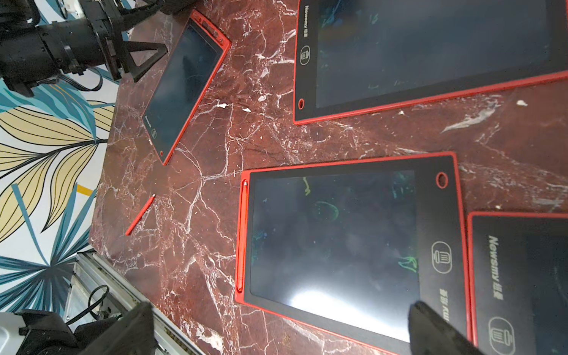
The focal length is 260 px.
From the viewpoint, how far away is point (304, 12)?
0.953 feet

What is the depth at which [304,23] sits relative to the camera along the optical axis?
0.288 metres

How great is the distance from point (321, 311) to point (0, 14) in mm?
453

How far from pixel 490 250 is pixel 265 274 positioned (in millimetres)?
197

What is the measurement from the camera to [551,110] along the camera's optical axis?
16.7 centimetres

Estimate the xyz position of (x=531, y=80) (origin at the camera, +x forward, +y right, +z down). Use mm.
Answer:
(171, 164, -60)

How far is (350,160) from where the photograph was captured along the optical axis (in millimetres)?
241

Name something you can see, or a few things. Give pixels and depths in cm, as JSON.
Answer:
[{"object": "writing tablet", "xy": [182, 90], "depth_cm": 42.7}, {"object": "red stylus", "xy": [141, 214], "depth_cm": 46.7}]

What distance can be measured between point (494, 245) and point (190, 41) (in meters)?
0.474

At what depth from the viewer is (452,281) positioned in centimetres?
18.4

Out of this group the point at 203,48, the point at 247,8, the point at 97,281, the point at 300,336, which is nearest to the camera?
the point at 300,336

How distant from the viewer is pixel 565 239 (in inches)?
6.13

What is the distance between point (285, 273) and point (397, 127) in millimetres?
170

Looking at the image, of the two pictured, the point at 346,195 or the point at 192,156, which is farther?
the point at 192,156

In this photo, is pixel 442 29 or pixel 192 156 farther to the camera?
pixel 192 156

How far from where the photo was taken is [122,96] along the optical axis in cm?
59.4

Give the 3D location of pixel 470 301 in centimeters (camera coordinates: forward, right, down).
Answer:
(17.8, 12.5, 7.8)

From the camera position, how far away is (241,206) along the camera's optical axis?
0.314 metres
